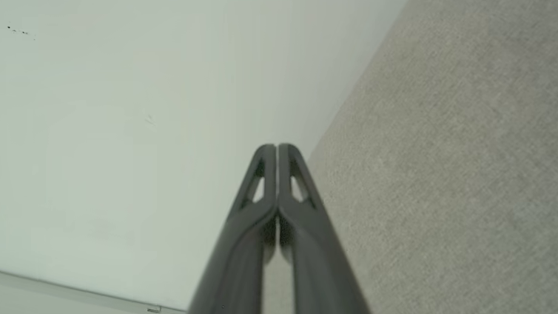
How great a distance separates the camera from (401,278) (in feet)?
0.768

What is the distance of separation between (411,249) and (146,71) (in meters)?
0.547

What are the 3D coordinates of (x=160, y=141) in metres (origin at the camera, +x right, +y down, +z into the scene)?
(-0.234, -0.031, 0.717)

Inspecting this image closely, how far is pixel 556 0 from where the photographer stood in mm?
189

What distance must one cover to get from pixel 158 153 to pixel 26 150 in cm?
26.7

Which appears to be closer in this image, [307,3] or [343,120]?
[343,120]

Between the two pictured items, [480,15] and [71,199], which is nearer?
[480,15]

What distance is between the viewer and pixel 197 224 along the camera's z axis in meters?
0.854

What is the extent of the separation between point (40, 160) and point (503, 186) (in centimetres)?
81.5

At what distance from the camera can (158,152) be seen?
2.394 feet

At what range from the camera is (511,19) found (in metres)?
0.215

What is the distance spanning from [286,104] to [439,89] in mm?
432

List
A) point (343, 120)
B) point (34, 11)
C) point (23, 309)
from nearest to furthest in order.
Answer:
1. point (343, 120)
2. point (34, 11)
3. point (23, 309)

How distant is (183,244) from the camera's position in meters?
0.894

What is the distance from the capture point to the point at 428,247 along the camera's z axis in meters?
0.221

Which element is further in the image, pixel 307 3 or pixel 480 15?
pixel 307 3

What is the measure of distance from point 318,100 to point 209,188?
30.8 centimetres

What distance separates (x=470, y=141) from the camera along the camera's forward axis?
216mm

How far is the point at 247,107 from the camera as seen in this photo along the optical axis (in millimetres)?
678

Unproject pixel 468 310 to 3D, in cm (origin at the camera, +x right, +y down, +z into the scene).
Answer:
(9.4, 7.6, 18.5)

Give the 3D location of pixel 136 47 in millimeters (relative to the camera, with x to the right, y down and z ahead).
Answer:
(-242, -187, 603)

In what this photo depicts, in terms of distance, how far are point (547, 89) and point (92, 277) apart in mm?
1057

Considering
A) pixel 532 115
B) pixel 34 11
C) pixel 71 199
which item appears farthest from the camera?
pixel 71 199
